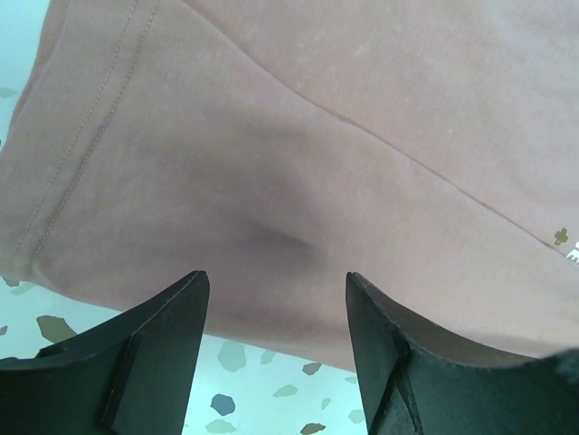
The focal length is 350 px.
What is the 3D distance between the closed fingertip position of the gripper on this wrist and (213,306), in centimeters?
4.8

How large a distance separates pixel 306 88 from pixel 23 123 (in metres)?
0.116

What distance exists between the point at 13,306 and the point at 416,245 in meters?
0.199

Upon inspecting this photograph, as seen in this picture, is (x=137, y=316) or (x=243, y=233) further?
(x=243, y=233)

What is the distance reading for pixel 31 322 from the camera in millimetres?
160

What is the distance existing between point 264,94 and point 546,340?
244 millimetres

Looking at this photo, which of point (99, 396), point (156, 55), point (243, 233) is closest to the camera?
point (99, 396)

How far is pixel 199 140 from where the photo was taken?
0.506 ft

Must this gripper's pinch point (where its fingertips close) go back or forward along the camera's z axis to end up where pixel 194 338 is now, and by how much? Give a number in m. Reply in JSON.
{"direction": "back", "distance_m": 0.021}

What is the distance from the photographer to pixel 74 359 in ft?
0.208

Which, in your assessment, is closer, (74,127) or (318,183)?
(74,127)

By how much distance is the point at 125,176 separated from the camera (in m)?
0.152

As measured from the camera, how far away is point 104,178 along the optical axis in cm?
15.0

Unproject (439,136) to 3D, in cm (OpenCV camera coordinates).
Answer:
(7.4, -4.3, 18.0)

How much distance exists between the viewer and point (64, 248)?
0.154 metres

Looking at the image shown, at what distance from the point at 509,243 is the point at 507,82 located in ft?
0.300

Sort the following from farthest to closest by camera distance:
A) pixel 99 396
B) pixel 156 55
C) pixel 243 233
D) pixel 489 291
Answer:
pixel 489 291, pixel 243 233, pixel 156 55, pixel 99 396

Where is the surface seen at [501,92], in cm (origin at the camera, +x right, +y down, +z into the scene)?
(10.7, -6.6, 18.1)

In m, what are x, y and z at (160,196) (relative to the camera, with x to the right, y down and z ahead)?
(-0.060, -0.011, 0.157)

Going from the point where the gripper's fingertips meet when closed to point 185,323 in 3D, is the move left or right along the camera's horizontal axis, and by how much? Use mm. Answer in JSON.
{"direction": "left", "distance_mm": 28}

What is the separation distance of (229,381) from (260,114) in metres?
0.141

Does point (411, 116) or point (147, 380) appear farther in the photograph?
point (411, 116)

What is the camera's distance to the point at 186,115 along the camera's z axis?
0.493 feet

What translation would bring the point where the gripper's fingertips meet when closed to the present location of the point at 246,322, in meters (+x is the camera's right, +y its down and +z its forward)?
(-0.017, 0.028, 0.035)

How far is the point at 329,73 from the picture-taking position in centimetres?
15.9

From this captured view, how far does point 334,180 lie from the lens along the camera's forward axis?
17.3cm

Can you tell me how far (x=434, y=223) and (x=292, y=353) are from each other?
0.349ft
